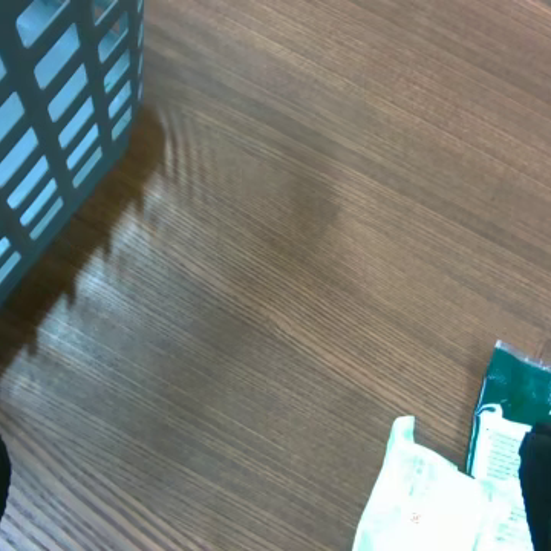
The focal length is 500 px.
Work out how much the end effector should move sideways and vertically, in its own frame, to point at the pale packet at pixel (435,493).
9.9 centimetres right, 17.2 centimetres down
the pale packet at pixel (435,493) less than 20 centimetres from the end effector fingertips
no
